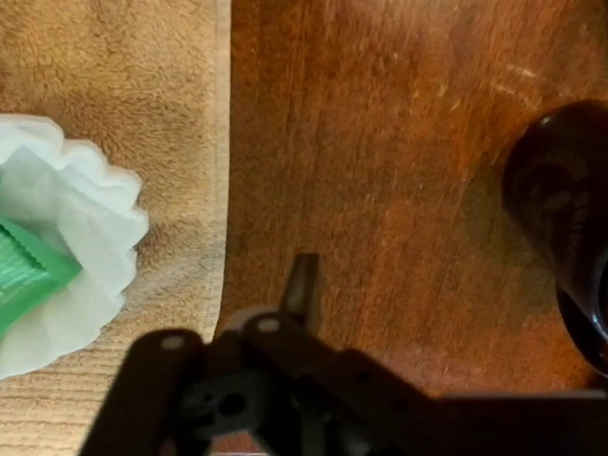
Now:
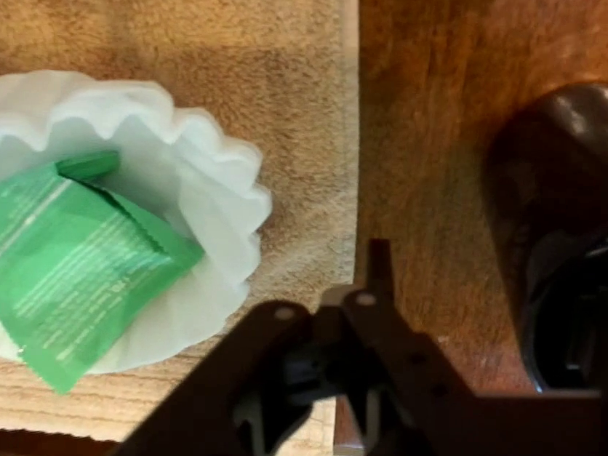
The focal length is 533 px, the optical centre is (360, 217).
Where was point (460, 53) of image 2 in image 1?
[314, 106]
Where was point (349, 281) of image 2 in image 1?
[218, 295]
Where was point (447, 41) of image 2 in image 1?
[303, 95]
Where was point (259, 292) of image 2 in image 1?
[132, 307]
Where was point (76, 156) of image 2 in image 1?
out of view
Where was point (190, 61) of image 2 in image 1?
[78, 98]
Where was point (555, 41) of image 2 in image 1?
[386, 101]
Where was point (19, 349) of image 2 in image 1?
out of view
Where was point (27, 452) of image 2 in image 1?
out of view
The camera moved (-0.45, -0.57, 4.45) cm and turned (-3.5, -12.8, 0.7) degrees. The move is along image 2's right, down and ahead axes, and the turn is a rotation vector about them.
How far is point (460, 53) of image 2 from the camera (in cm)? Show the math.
Same point in image 1: (314, 106)
Lens distortion: small
Without the rotation = (314, 106) rotated by (3.5, 12.8, -0.7) degrees = (432, 71)
Disparity in x = 432 - 460 = -28 px
Pixels from centre = 432 - 360 = 72 px
Depth = (focal length * move right - pixels from centre * move ahead) / disparity = (533 * (-0.45) - 72 * 4.45) / (-28) = (-239.85 - 320.4) / (-28) = -560.25 / (-28) = 20.0 cm
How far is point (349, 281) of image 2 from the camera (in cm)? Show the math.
Same point in image 1: (218, 295)
Lens distortion: small
Without the rotation = (218, 295) rotated by (3.5, 12.8, -0.7) degrees = (342, 261)
Disparity in y = 261 - 281 = -20 px
Pixels from centre = 261 - 217 = 44 px
Depth = (focal length * move down - pixels from centre * move ahead) / disparity = (533 * (-0.57) - 44 * 4.45) / (-20) = (-303.81 - 195.8) / (-20) = -499.61 / (-20) = 25.0 cm
